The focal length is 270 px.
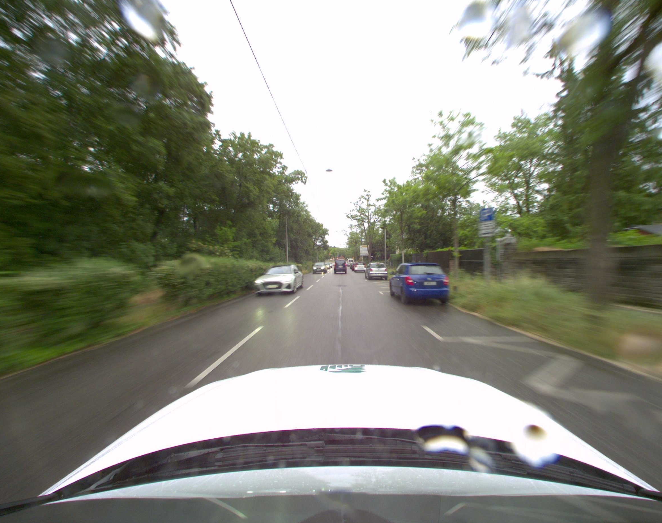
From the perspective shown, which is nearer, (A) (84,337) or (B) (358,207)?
(A) (84,337)

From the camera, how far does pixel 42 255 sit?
12.7 metres

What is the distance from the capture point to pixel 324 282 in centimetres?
2024

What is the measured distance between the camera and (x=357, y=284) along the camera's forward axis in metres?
18.3

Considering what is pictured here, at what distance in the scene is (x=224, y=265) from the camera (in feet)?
39.5

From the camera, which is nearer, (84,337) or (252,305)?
(84,337)

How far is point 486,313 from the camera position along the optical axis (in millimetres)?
6986

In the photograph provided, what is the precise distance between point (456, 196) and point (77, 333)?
12953 mm

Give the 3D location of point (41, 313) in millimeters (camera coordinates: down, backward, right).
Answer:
(911, -4986, -5092)

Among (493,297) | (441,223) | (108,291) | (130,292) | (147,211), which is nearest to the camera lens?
(108,291)

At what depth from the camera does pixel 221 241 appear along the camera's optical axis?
1081 inches

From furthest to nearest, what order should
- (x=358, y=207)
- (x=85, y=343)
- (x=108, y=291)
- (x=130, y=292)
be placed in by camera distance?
(x=358, y=207) > (x=130, y=292) > (x=108, y=291) > (x=85, y=343)

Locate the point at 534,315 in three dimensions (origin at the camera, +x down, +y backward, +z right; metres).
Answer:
(1.20, -6.02, 4.56)

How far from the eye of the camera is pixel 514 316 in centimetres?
632

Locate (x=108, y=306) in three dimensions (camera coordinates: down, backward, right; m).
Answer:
(0.96, -6.08, -4.80)

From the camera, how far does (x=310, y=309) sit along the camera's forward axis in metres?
8.74

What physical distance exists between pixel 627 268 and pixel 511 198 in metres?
24.0

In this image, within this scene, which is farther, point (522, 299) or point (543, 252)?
point (543, 252)

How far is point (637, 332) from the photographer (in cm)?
433

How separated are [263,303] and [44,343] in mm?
5927

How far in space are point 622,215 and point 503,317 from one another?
18.1 meters

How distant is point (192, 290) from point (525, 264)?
44.9 ft

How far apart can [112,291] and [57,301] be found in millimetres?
1117
